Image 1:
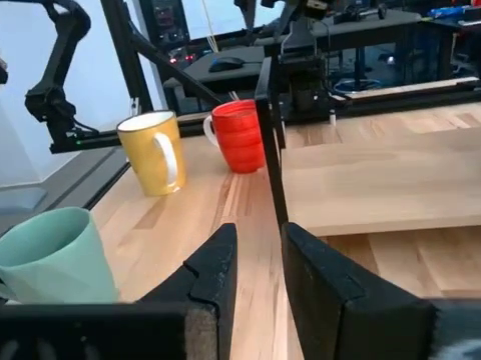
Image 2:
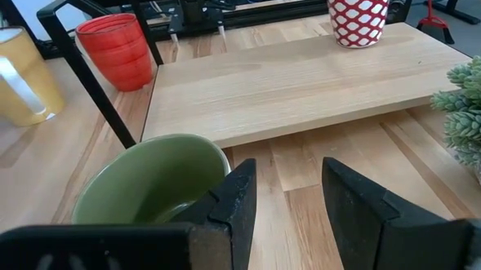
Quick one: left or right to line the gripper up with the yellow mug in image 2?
Left.
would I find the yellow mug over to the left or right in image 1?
Left.
